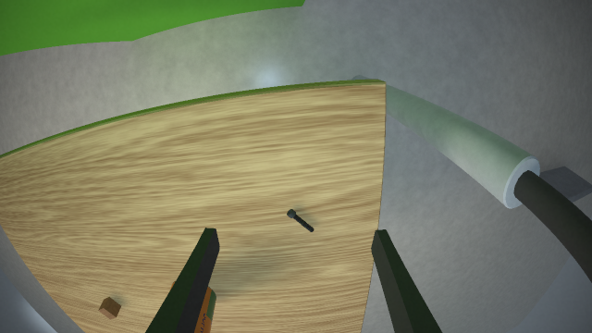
Prompt: Work out how far the bolt at 293,215 is from the block at 109,308. (in cm) Reply in plain English.
Response: The block at 109,308 lies at a distance from the bolt at 293,215 of about 42.8 cm.

Prompt: Of the block at 109,308 and the spot at pixel 318,61, which one is farther from the camera? Reply in plain English.
Response: For the spot at pixel 318,61 versus the block at 109,308, the deeper object is the spot at pixel 318,61.

Prompt: Depth of the bolt at 293,215 from the viewer, in cm? Reply in plain English.
Response: The bolt at 293,215 appears at a camera distance of 27.9 cm.

Prompt: Estimate the distance from the camera to the spot at pixel 189,29. (in cm) Reply in plain English.
Response: The distance from the camera to the spot at pixel 189,29 is 94.9 cm.

Prompt: From this vantage point, how far off is the spot at pixel 242,311, in cm? Reply in plain English.
Response: Measured from the camera, the spot at pixel 242,311 is 37.5 cm away.

Prompt: From this vantage point, how far off is the spot at pixel 31,93, in cm? Reply in plain English.
Response: The distance from the camera to the spot at pixel 31,93 is 94.7 cm.

